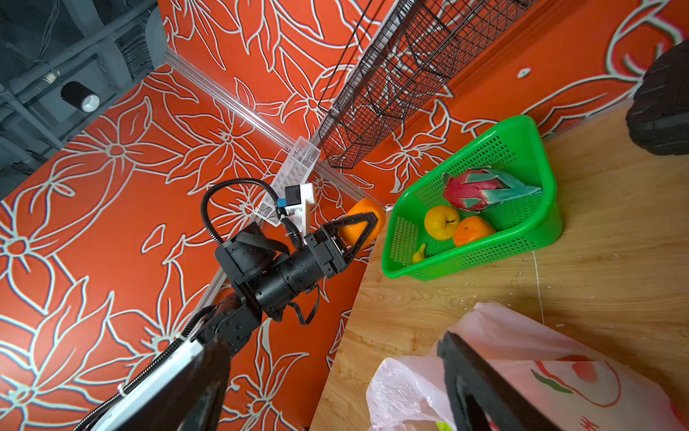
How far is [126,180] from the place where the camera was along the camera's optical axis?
0.685 meters

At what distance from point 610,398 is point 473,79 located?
1.649ft

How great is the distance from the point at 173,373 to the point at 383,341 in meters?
0.449

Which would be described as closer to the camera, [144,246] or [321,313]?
[144,246]

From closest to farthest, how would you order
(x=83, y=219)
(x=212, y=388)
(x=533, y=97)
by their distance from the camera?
1. (x=212, y=388)
2. (x=533, y=97)
3. (x=83, y=219)

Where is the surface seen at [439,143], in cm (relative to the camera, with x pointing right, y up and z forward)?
(28.2, 16.6, 65.9)

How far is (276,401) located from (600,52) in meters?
1.017

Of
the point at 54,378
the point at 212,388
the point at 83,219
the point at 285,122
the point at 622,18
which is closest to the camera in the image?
the point at 212,388

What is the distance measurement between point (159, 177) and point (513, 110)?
0.937m

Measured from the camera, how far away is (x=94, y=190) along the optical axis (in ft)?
2.128

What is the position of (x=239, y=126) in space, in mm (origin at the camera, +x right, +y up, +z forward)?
(-351, 277, 872)

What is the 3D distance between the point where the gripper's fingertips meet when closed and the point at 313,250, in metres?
0.236

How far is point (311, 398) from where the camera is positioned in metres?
0.740

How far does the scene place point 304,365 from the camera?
0.756 m

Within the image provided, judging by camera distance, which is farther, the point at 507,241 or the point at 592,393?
the point at 507,241

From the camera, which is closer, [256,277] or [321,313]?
[256,277]

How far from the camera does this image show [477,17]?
0.410m

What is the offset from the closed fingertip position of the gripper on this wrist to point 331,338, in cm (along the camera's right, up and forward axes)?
(-1.5, -35.8, 71.7)

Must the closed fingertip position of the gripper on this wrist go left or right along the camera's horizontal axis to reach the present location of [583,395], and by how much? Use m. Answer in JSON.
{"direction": "right", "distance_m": 0.221}

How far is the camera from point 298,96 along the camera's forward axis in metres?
0.732

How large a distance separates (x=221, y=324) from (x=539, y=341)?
394mm

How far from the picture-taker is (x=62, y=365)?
1.788 feet

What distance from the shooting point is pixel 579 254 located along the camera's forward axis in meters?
0.347

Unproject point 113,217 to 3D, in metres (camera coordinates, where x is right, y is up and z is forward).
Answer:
(-0.601, -0.023, 0.651)

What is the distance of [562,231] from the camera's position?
38.1 centimetres

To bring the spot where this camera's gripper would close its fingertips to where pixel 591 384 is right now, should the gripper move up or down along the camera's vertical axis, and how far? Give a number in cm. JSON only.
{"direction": "down", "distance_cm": 10.0}

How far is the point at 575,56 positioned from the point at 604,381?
0.460 meters
